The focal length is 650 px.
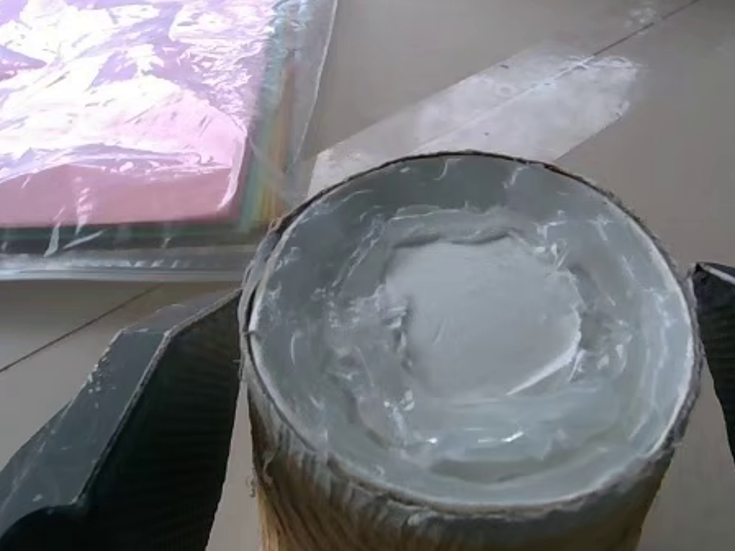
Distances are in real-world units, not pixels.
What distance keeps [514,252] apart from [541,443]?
26 millimetres

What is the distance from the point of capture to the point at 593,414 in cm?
6.5

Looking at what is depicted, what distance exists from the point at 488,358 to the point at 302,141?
144 mm

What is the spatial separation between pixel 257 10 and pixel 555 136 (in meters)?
0.117

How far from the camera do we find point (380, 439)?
0.209 feet

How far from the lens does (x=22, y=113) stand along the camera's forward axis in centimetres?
19.2

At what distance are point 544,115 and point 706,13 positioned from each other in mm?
128

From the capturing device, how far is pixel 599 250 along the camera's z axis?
0.078 meters

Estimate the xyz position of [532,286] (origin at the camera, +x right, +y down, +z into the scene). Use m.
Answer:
(0.020, 0.001, 0.076)

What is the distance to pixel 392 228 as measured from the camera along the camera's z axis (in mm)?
81

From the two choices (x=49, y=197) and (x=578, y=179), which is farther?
(x=49, y=197)

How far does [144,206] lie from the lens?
16.1 cm

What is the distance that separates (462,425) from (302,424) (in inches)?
0.63

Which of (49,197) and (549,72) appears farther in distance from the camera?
(549,72)

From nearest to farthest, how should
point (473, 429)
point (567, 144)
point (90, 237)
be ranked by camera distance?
point (473, 429)
point (90, 237)
point (567, 144)

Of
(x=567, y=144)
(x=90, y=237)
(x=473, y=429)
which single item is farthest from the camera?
(x=567, y=144)

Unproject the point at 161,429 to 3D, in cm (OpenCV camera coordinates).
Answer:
(-2.1, 1.6, 6.9)

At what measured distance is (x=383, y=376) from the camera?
69 mm

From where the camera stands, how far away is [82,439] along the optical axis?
6.2 centimetres

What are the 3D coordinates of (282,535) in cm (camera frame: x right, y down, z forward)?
(-1.0, 3.1, 7.7)

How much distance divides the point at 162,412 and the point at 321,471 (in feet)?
0.063

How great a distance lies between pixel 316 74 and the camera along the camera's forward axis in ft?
0.740

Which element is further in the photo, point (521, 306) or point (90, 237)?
point (90, 237)
